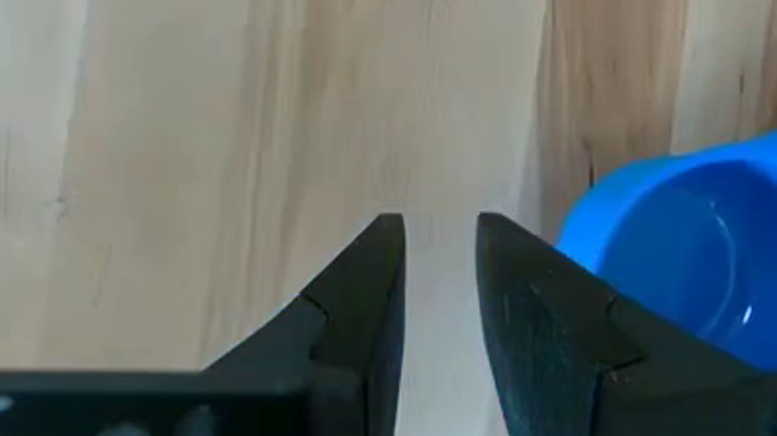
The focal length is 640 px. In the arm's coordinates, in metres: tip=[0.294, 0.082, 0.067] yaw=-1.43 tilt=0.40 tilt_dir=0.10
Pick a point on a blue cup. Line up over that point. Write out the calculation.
Blue cup: pixel (762, 235)
Spot straight below the gripper: (420, 212)
Gap right in the image ≈ 0.099 m
Gap up in the image ≈ -0.007 m
Image right, in the arm's axes = (cos(yaw), sin(yaw)) = (cos(-1.43), sin(-1.43)) = (0.140, -0.990)
Image up, in the arm's axes = (-sin(yaw), cos(yaw)) = (0.990, 0.140)
Move = gap right * image right + gap up * image up = 0.099 * (0.140, -0.990) + (-0.007) * (0.990, 0.140) = (0.007, -0.099) m
Goal = tip + move = (0.294, 0.082) + (0.007, -0.099) = (0.301, -0.017) m
Length of the move = sqrt(0.007^2 + (-0.099)^2) = 0.099 m
Lined up before the move (within 0.02 m)? 0.099 >= 0.02, so no
